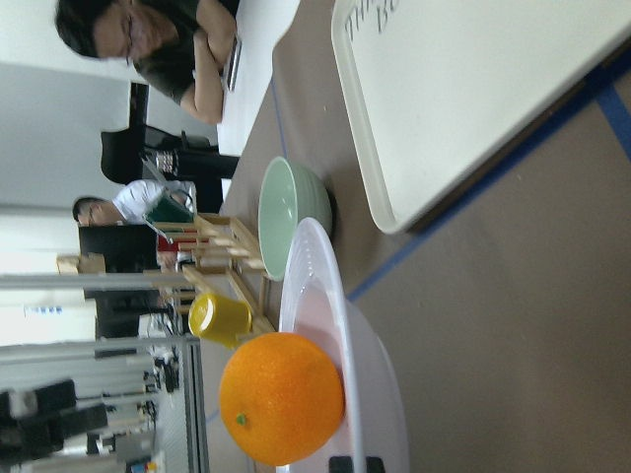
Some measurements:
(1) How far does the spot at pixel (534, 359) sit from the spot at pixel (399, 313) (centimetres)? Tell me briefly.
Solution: My estimate is 13.7 cm.
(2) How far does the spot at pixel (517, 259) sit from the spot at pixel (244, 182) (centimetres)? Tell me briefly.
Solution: My estimate is 65.1 cm.
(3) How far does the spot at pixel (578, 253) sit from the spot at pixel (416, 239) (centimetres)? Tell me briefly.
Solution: My estimate is 13.9 cm.
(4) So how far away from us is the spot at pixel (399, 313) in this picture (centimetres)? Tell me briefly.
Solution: 38.5 cm or so.
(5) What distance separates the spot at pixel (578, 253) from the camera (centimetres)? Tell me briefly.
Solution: Roughly 23.8 cm from the viewpoint.
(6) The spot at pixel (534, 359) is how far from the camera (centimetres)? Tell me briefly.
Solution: Close to 26.0 cm.
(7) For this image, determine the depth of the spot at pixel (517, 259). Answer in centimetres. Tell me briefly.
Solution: Approximately 27.4 cm.
